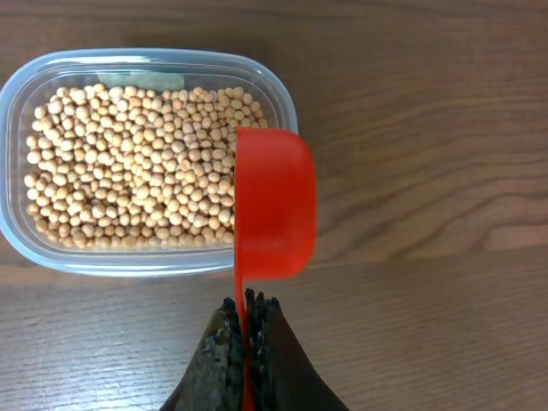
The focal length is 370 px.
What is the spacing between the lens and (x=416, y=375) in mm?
295

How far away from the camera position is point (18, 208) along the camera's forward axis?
17.7cm

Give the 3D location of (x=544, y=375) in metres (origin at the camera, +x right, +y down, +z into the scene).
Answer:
(0.215, 0.136, 0.320)

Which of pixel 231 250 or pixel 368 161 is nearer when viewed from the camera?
pixel 231 250

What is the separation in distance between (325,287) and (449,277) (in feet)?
0.333

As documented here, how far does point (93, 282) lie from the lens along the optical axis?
0.244 metres

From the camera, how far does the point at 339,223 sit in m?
0.289

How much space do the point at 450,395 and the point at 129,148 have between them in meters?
0.298

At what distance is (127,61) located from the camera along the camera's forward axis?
19.0cm

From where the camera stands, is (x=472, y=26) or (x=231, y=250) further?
(x=472, y=26)

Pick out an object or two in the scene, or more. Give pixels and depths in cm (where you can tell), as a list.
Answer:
- tub [18,228]: 17.3 cm
- red scoop [273,206]

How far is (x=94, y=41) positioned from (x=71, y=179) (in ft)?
0.399

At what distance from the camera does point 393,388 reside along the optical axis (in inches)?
11.42

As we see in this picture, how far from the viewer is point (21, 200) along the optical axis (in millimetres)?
179

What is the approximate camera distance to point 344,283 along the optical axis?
28.6 cm

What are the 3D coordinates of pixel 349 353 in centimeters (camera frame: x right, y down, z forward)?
(5.6, 11.1, 28.4)

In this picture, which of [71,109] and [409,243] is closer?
[71,109]

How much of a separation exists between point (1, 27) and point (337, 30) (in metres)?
0.247
